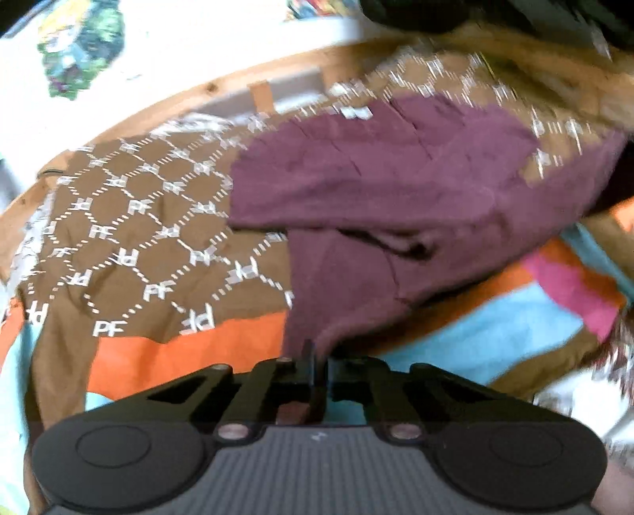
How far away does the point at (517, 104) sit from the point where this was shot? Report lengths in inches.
15.8 inches
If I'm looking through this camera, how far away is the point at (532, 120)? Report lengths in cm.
35.1 centimeters
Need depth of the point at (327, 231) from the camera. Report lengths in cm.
30.6 centimeters
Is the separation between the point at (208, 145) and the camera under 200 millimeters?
no
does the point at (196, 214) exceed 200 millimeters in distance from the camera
yes
